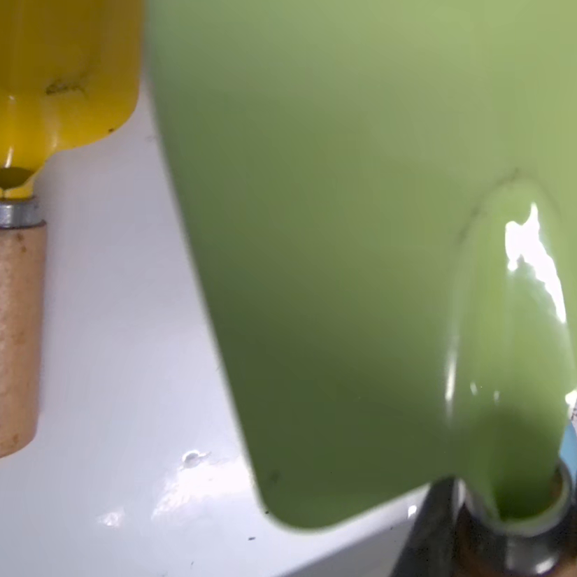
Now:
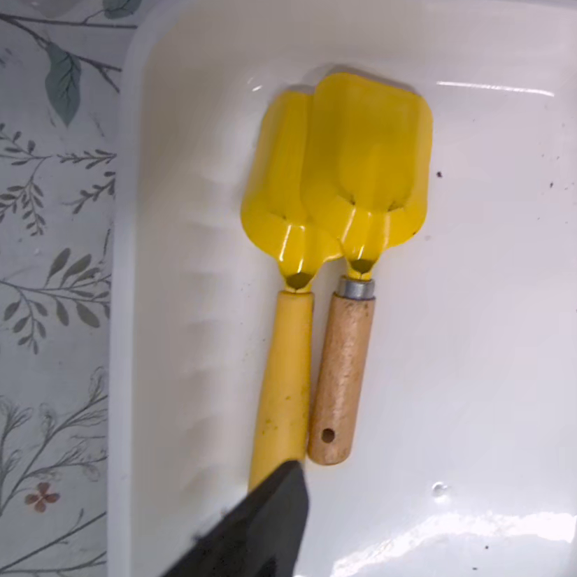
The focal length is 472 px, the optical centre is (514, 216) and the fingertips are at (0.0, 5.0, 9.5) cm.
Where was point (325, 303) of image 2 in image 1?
out of view
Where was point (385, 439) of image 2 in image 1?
[95, 405]
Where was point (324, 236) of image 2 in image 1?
out of view
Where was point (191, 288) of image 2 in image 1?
out of view
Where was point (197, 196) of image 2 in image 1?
out of view
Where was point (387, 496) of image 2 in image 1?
[108, 477]
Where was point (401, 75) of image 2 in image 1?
out of view
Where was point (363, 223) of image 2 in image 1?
[1, 112]
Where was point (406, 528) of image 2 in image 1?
[147, 511]
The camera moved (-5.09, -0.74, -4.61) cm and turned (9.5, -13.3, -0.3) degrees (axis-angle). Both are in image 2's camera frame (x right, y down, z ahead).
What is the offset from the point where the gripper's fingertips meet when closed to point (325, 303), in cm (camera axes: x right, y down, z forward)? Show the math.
Match in image 1: out of view, so can't triangulate
Depth by eye: about 24.7 cm
Right of the camera: about -9.9 cm
Down from the camera: about 4.3 cm
Offset = (right, down, depth) - fingertips = (-9.9, 4.3, 24.7) - (0.0, 5.0, 9.5) = (-9.9, -0.7, 15.2) cm
Between the fingers? no
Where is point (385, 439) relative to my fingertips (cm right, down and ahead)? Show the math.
Match in image 1: (95, 405)
Lens distortion: small
With the camera's turn undone = (95, 405) rotated by (-9.5, 13.3, 0.3) degrees = (237, 462)
Parallax in x = 237 - 385 = -148 px
Pixels from centre = 237 - 514 = -277 px
Depth = (focal length * move right - pixels from centre * move ahead) / parallax = (472 * (-5.09) - (-277) * (-4.61)) / (-148) = (-2402.48 - 1276.97) / (-148) = -3679.45 / (-148) = 24.9 cm
Right of the camera: about -6.8 cm
Down from the camera: about 11.0 cm
Offset = (right, down, depth) - fingertips = (-6.8, 11.0, 24.9) - (0.0, 5.0, 9.5) = (-6.8, 6.0, 15.4) cm
Between the fingers? no
